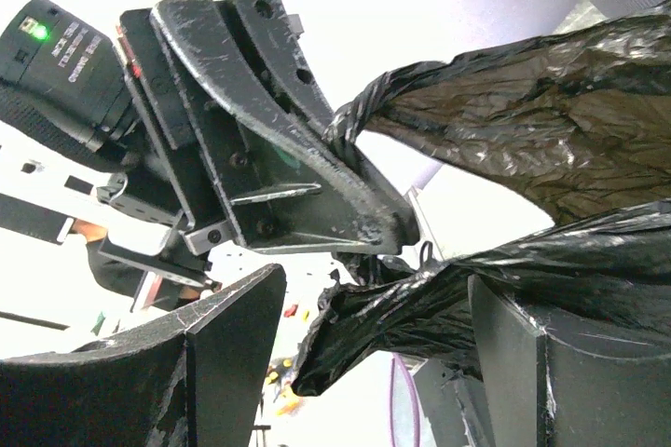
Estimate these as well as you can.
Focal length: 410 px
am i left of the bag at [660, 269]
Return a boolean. True
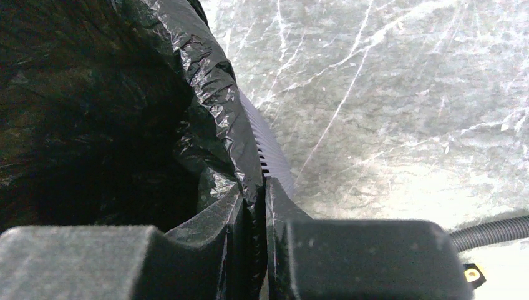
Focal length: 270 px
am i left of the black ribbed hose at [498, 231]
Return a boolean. True
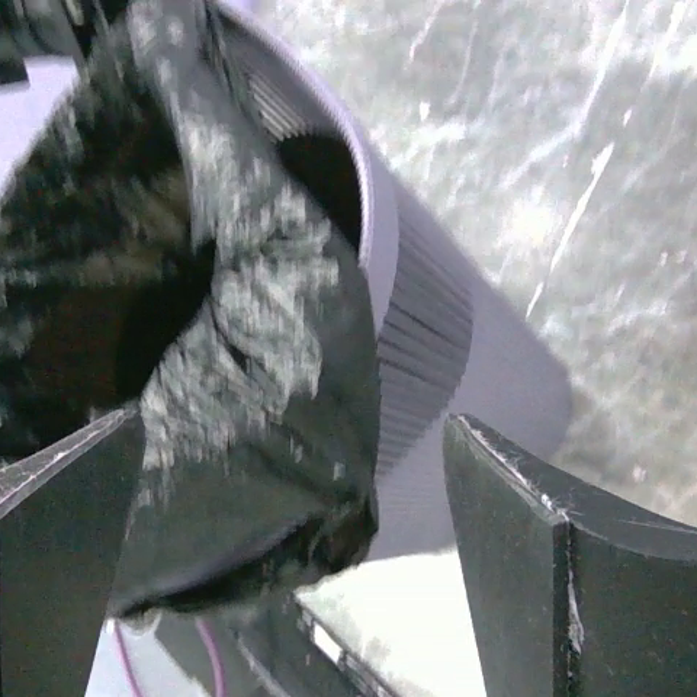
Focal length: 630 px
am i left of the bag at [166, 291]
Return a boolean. False
